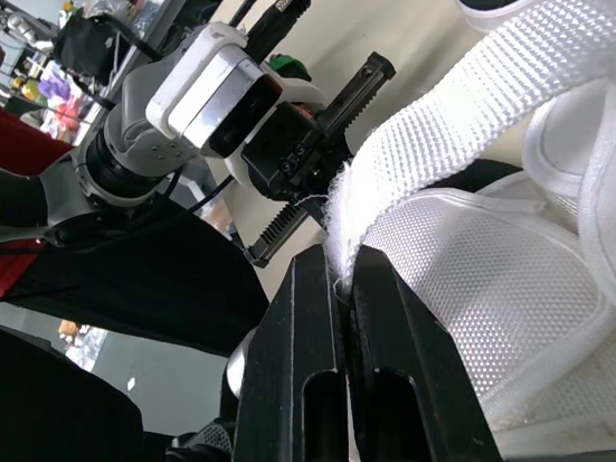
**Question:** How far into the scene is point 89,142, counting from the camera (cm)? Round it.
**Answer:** 31 cm

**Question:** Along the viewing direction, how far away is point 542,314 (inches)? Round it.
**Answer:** 5 in

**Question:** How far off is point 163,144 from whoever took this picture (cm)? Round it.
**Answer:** 28 cm

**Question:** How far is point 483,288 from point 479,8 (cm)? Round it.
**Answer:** 17 cm

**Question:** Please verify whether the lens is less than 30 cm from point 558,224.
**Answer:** yes

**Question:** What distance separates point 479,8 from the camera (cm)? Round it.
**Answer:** 23 cm

